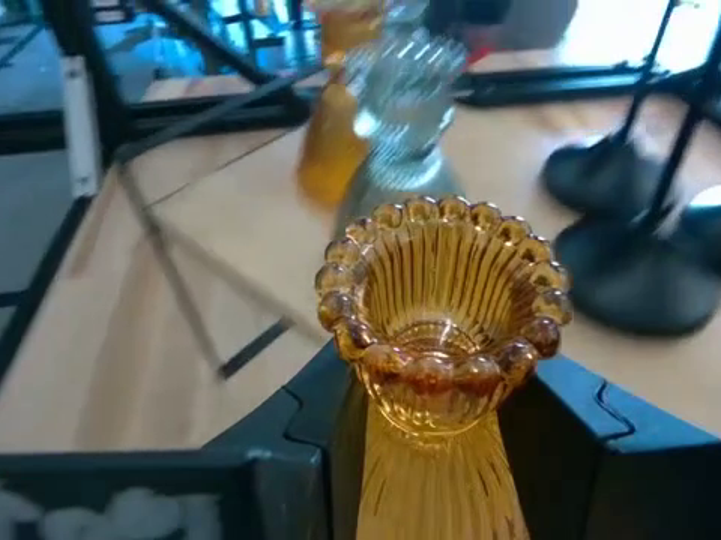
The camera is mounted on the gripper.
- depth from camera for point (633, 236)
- 18.9 cm.
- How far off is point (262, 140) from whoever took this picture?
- 60.8 cm.
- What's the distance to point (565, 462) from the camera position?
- 7.0 cm.
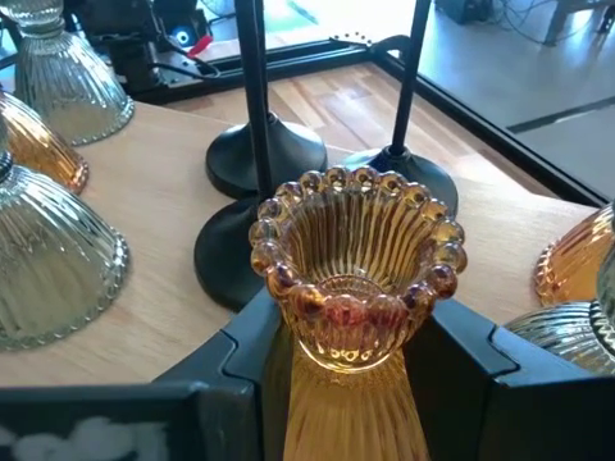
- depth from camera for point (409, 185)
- 8.0 cm.
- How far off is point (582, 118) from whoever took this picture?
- 202.4 cm.
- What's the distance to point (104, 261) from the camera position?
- 16.3 cm.
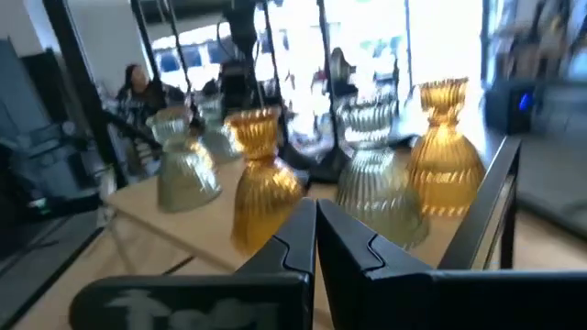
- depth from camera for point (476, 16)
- 357.8 cm.
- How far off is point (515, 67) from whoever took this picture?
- 328.2 cm.
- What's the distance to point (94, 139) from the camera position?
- 70.1 cm.
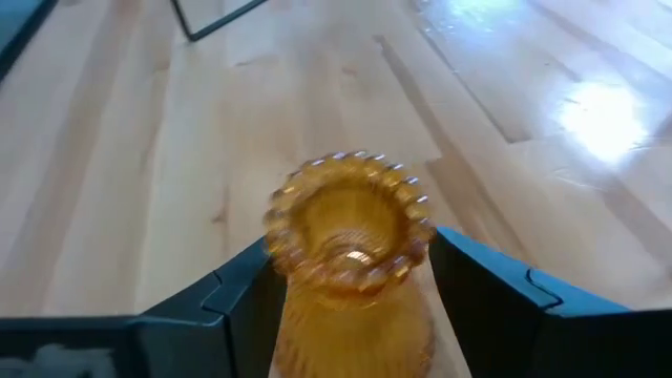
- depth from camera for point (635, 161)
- 20.0 cm.
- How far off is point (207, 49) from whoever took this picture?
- 31.0 cm.
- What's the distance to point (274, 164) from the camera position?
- 21.5 cm.
